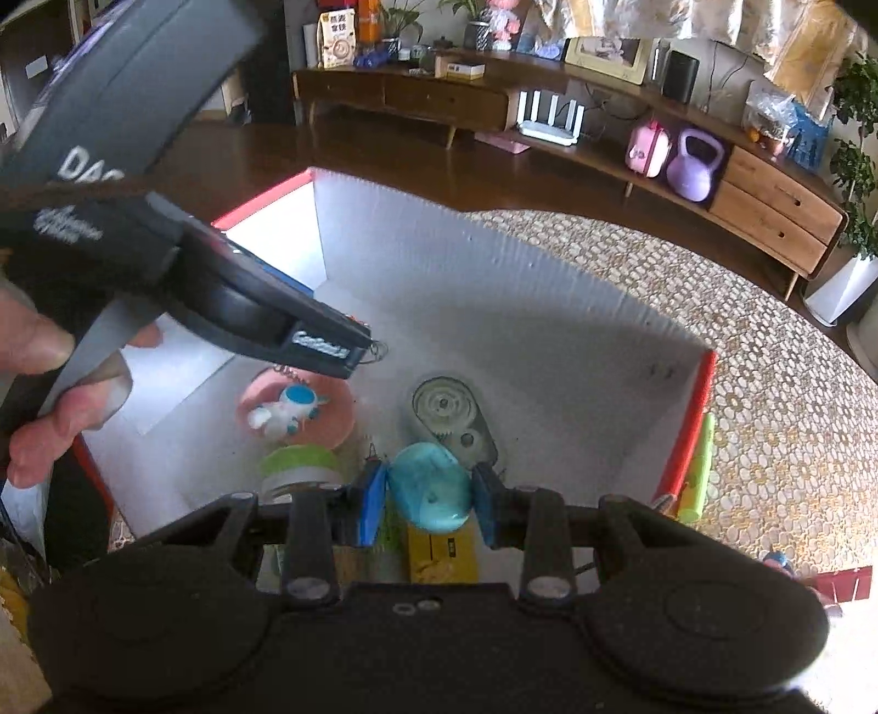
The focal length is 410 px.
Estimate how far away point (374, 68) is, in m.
1.464
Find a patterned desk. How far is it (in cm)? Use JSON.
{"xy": [769, 385], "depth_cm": 28.7}
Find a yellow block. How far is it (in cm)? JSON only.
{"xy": [442, 552], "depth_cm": 17.9}
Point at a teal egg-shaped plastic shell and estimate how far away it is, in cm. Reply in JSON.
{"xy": [431, 486], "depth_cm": 12.6}
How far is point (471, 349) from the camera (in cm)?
27.8
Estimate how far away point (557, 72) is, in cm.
116.4
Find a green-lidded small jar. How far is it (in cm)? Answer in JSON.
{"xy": [299, 467], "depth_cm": 18.9}
